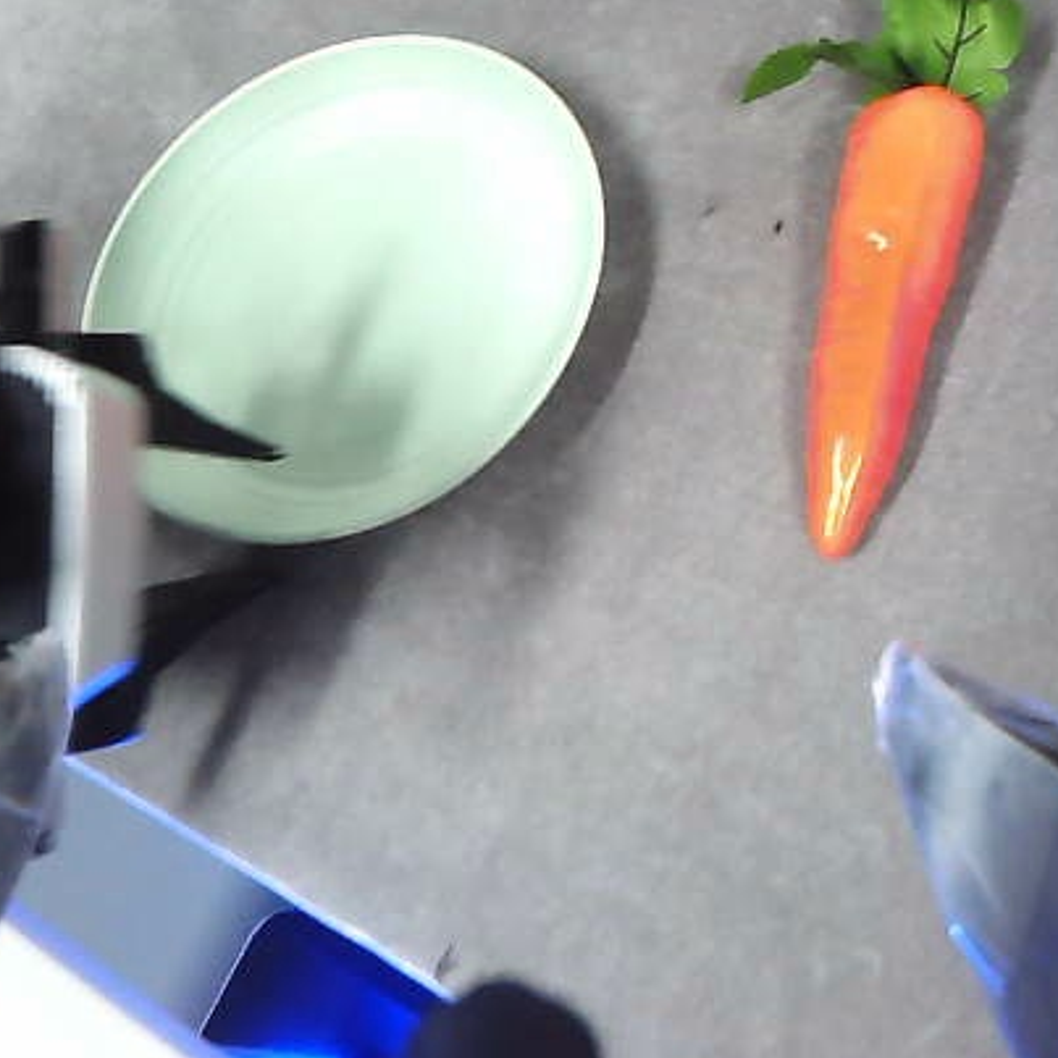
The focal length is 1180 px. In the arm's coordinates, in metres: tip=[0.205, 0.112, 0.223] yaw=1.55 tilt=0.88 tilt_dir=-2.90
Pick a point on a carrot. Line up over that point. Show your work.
Carrot: at (891, 295)
Going straight down, the gripper lands at: (713, 898)
Error right in the picture ≈ 0.067 m
Error up in the picture ≈ 0.153 m
Picture right, in the arm's axes = (cos(yaw), sin(yaw)) = (cos(1.55), sin(1.55)) = (0.021, 1.000)
Picture up, in the arm's axes = (-sin(yaw), cos(yaw)) = (-1.000, 0.021)
Move = error right × picture right + error up × picture up = 0.067 × (0.021, 1.000) + 0.153 × (-1.000, 0.021) = (-0.152, 0.070) m
New position = tip + move = (0.205, 0.112) + (-0.152, 0.070) = (0.053, 0.182) m
Distance to move = √((-0.152)² + 0.070²) = 0.167 m
Lined up to begin with (within 0.02 m)? 0.167 ≥ 0.02, so no
